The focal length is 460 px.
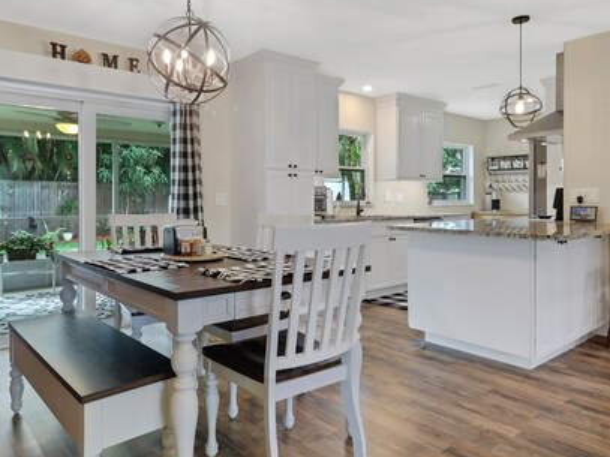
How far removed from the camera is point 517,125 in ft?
14.4

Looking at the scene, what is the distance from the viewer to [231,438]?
7.20 feet

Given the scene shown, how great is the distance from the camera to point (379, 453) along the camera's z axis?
210cm

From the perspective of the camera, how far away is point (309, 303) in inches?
66.2

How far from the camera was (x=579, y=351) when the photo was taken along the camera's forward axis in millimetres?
3509

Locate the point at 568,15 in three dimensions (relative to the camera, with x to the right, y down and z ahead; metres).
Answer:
(1.93, -1.57, 3.48)

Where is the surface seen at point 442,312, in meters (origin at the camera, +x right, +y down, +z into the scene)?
(0.99, 0.61, 3.46)

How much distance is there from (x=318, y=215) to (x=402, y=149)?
1601 mm

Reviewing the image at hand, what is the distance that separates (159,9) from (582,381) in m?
3.67

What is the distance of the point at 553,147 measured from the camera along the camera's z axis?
5222mm

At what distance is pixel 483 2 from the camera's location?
10.7 ft

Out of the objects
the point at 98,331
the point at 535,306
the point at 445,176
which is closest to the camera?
the point at 98,331

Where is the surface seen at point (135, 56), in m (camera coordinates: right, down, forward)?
(-1.47, -1.50, 3.89)

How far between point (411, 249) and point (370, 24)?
5.81 ft

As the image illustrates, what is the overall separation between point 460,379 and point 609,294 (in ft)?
5.85

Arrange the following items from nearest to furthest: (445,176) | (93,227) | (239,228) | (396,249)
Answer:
(93,227) < (239,228) < (396,249) < (445,176)

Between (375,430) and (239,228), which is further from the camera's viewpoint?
(239,228)

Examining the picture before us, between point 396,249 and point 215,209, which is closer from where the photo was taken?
point 215,209

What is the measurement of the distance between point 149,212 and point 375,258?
2.50 meters

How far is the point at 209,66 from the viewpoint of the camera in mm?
2393

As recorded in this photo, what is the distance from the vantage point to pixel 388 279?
5413 mm

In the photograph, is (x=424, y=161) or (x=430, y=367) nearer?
(x=430, y=367)

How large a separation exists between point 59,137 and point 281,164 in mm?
1943
